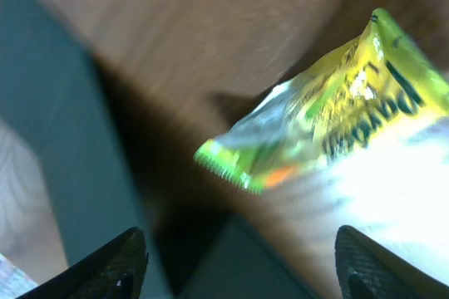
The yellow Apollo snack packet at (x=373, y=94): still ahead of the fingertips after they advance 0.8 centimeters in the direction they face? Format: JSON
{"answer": true}

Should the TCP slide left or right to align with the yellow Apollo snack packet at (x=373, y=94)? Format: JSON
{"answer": "right"}

